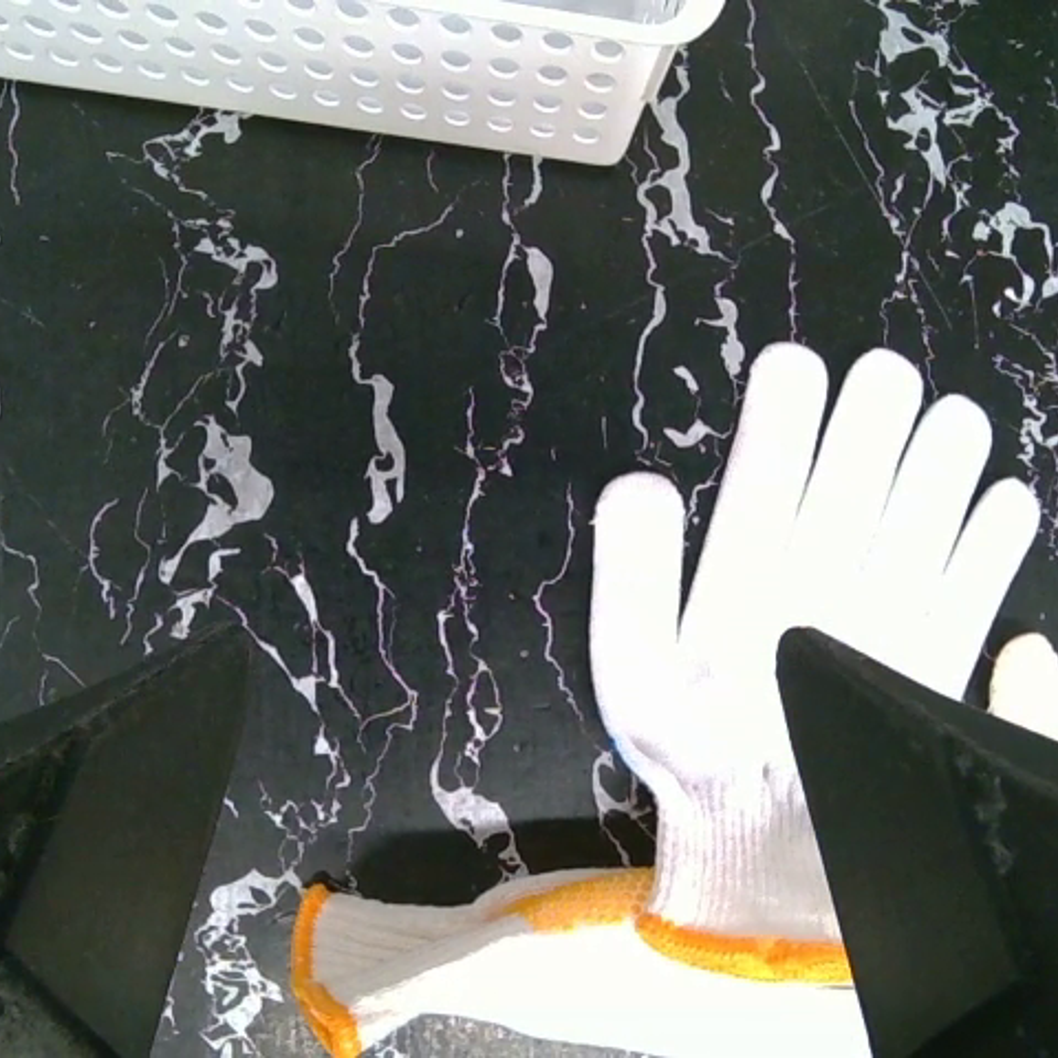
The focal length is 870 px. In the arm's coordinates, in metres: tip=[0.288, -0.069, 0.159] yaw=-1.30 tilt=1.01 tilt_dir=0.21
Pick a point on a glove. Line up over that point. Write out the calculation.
Glove: at (849, 541)
Spot straight below the gripper: (476, 649)
Offset right in the image ≈ 0.131 m
Offset up in the image ≈ 0.038 m
Image right, in the arm's axes = (cos(yaw), sin(yaw)) = (cos(-1.30), sin(-1.30)) = (0.267, -0.964)
Image up, in the arm's axes = (-sin(yaw), cos(yaw)) = (0.964, 0.267)
Move = offset right × image right + offset up × image up = 0.131 × (0.267, -0.964) + 0.038 × (0.964, 0.267) = (0.072, -0.116) m
Goal = tip + move = (0.288, -0.069) + (0.072, -0.116) = (0.360, -0.185) m
Distance to move = √(0.072² + (-0.116)²) = 0.137 m
Lined up before moving (within 0.02 m)? 0.137 ≥ 0.02, so no
